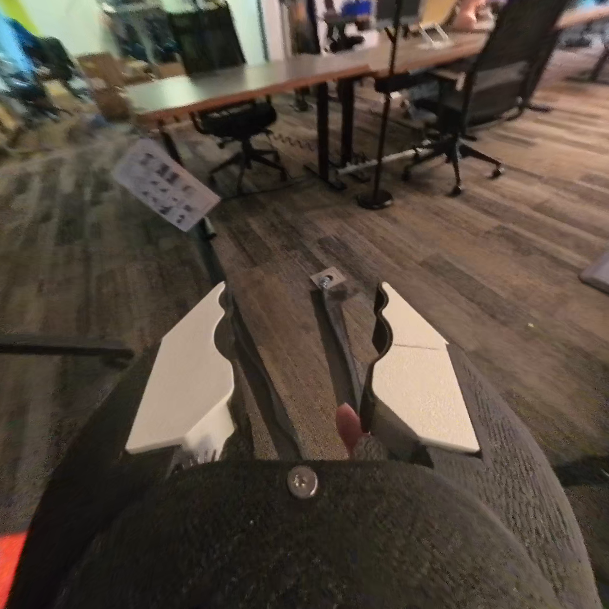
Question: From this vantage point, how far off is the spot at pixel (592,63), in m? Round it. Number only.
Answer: 3.43

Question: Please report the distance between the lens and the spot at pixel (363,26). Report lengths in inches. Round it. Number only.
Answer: 111

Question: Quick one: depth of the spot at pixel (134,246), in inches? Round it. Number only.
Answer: 68

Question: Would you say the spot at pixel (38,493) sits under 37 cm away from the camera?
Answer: no

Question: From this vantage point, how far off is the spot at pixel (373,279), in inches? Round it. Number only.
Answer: 53

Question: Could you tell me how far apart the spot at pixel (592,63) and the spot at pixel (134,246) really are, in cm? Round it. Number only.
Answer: 601

